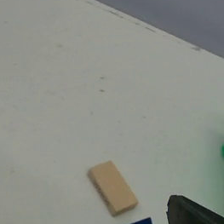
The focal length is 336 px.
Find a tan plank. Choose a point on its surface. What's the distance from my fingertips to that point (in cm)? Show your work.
Where the fingertips would meet: pixel (70, 196), depth ~ 14.9 cm
Tan plank: pixel (112, 187), depth ~ 36.0 cm
Forward = object depth - fingertip depth = 36.0 - 14.9 = 21.1 cm
Right of the fingertips ~ 4.2 cm
Down from the fingertips ~ 1.6 cm
Total distance = sqrt(forward**2 + right**2 + down**2) = sqrt(21.1**2 + 4.2**2 + 1.6**2) = 21.6 cm
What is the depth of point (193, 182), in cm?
39.7
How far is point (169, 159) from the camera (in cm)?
41.2
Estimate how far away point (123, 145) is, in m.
0.413
